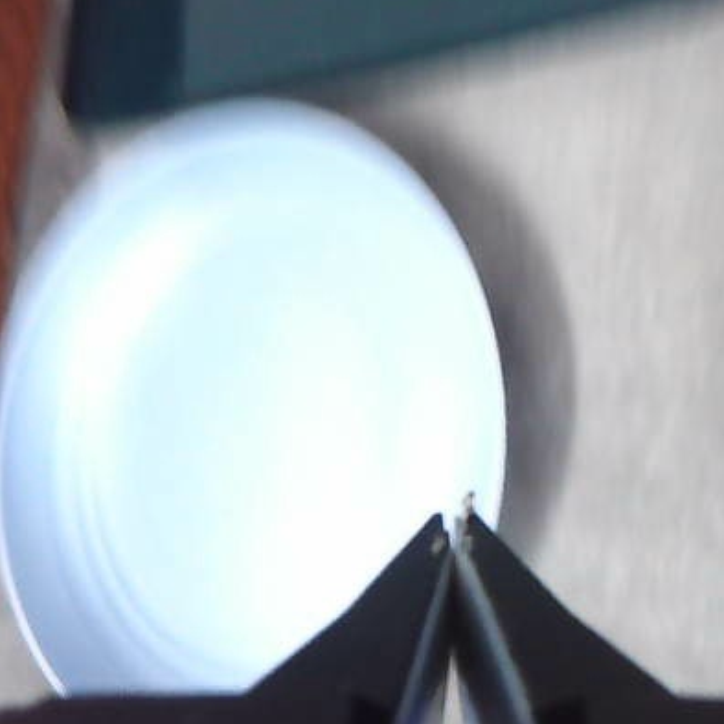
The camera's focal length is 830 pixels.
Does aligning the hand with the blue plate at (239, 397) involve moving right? no
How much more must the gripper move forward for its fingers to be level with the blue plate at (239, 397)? 5.9 in
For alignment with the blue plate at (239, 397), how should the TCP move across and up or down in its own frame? left by 2.8 in; down by 1.4 in
